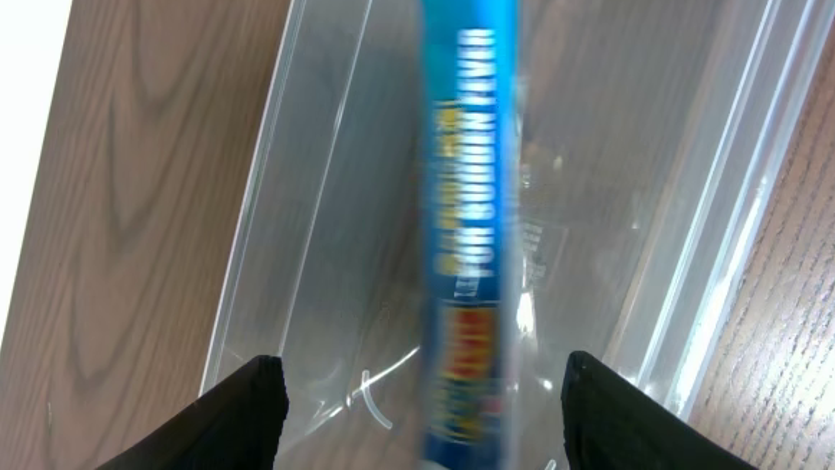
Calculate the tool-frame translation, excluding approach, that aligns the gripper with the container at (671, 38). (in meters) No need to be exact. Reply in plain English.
The in-plane displacement from the gripper axis to the container at (671, 38) amounts to 0.11 m right and 0.05 m up.
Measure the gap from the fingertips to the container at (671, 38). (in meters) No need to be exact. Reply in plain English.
The distance from the fingertips to the container at (671, 38) is 0.18 m.
